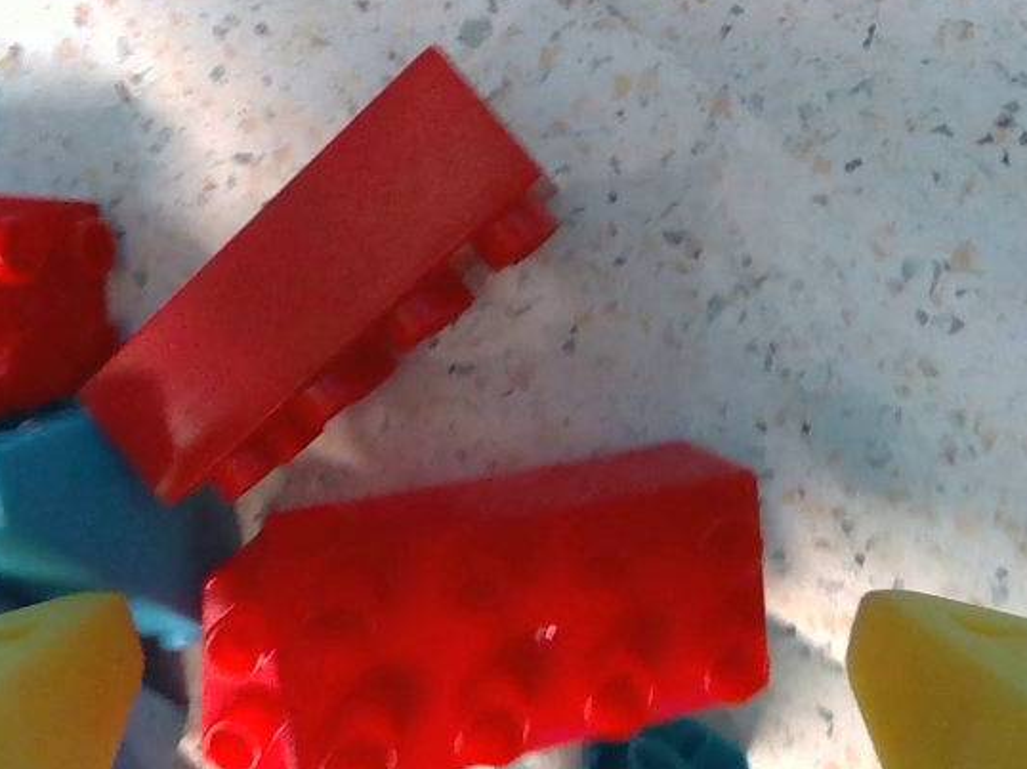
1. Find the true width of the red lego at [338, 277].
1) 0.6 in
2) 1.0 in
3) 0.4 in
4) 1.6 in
2)
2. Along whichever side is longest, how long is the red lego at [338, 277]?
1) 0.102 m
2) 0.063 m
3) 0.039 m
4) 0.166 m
2)
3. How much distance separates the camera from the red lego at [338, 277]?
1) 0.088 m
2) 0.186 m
1)
